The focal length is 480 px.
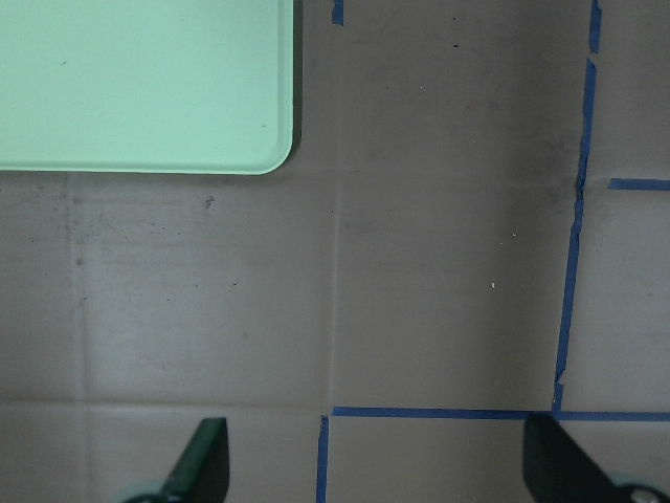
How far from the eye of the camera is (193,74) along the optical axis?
1.453ft

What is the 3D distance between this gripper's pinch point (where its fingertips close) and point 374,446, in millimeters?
375

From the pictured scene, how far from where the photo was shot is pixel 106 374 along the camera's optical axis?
0.49 m

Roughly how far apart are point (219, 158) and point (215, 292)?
13.0 centimetres

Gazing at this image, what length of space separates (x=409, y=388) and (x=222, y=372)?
0.626 feet

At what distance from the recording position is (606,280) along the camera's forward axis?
0.48 meters

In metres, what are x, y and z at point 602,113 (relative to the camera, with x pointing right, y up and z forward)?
(0.247, 0.127, 0.457)

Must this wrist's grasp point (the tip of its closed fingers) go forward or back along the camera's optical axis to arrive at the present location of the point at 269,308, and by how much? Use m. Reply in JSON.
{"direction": "forward", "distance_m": 0.319}

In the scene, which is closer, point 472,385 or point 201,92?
point 201,92

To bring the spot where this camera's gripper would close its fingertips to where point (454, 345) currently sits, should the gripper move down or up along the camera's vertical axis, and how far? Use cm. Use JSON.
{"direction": "down", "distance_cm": 3.8}

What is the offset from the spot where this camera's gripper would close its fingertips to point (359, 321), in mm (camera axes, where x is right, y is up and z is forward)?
(7, -13, 323)

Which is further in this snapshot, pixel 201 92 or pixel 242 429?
pixel 242 429

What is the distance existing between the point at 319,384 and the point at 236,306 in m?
0.12

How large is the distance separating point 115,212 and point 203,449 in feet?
1.28

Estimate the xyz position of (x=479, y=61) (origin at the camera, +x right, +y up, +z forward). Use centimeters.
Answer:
(12.8, 17.3, 44.8)

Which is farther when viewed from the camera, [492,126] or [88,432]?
[88,432]

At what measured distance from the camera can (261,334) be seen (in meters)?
0.48

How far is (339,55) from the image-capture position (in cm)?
44.4

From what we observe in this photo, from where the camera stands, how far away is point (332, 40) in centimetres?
44.2

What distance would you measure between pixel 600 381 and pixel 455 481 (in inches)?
7.21

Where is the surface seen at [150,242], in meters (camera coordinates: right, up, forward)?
(-0.184, 0.005, 0.466)

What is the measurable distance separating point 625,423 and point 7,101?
68.8 cm

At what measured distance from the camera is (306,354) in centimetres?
48.7

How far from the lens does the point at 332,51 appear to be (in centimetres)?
44.3

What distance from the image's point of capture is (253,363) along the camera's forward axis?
1.598 feet
